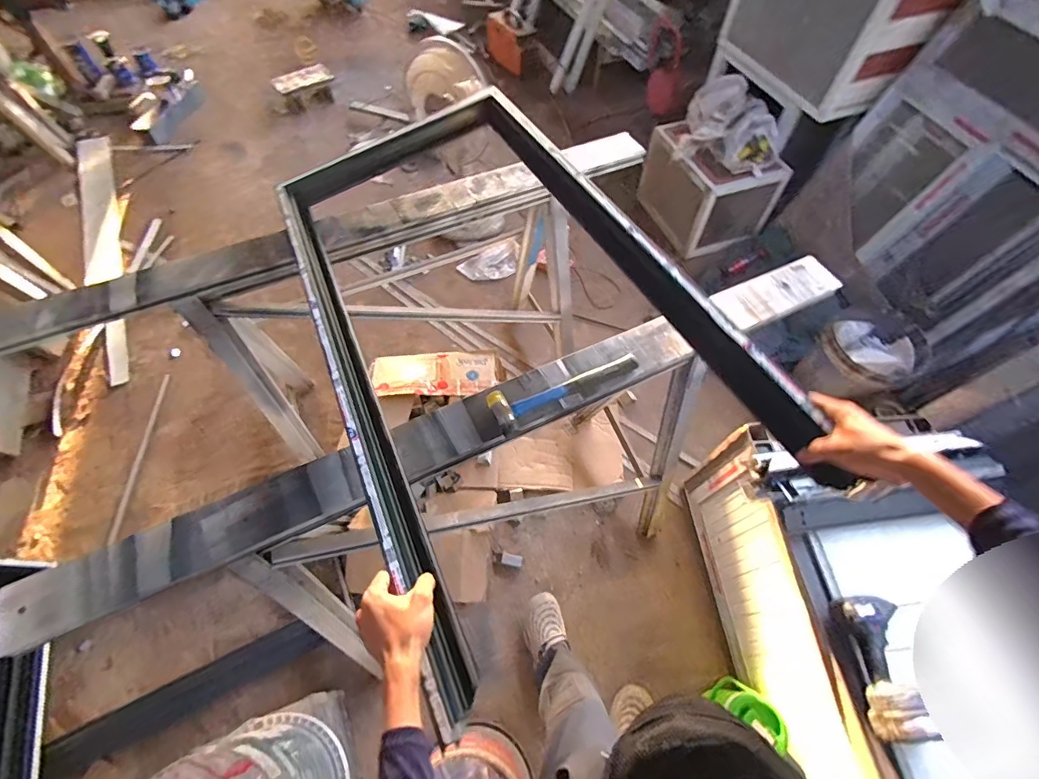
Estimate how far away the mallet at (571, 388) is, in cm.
86.4
